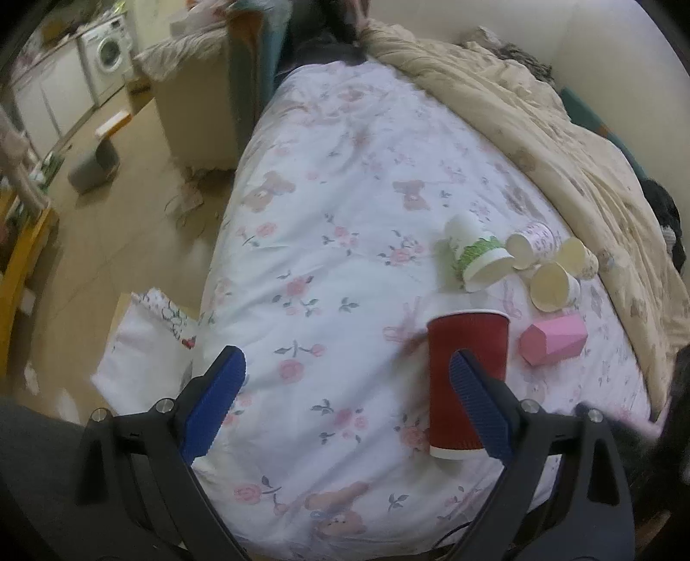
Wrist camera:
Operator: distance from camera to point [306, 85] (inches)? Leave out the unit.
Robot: 16.7
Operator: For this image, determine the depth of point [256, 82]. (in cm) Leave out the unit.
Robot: 36.0
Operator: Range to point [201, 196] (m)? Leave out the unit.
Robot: 0.863
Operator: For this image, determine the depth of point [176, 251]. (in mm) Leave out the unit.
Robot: 766
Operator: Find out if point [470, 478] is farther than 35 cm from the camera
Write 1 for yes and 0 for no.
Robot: 0
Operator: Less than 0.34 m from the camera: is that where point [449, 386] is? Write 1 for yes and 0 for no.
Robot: 1
